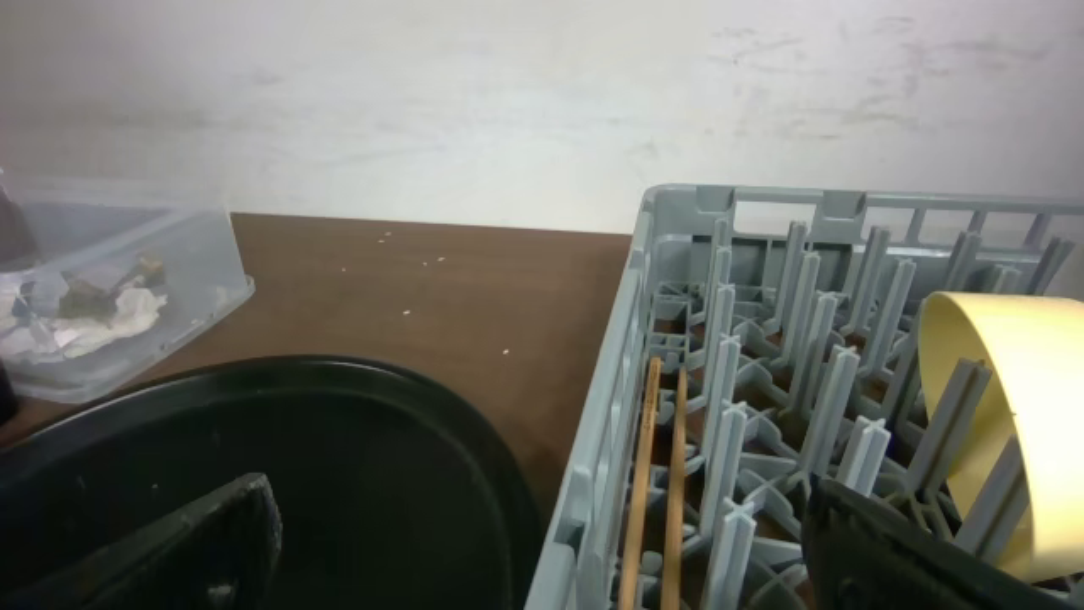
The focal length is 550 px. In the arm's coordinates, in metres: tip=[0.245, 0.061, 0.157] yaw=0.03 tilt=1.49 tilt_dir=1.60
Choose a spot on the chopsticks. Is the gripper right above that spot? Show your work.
Chopsticks: at (642, 471)
Where the gripper would land: below the picture
Offset right in the picture ≈ 0.050 m
Offset up in the picture ≈ 0.151 m
Picture right, in the arm's axes = (cos(yaw), sin(yaw)) = (cos(0.03), sin(0.03)) = (1.000, 0.030)
Picture up, in the arm's axes = (-sin(yaw), cos(yaw)) = (-0.030, 1.000)
Move = offset right * picture right + offset up * picture up = 0.050 * (1.000, 0.030) + 0.151 * (-0.030, 1.000) = (0.045, 0.152) m
Target = tip + move = (0.245, 0.061) + (0.045, 0.152) = (0.290, 0.213) m
Distance to move = sqrt(0.045^2 + 0.152^2) = 0.159 m
Lined up (within 0.02 m)? 0.159 >= 0.02, so no
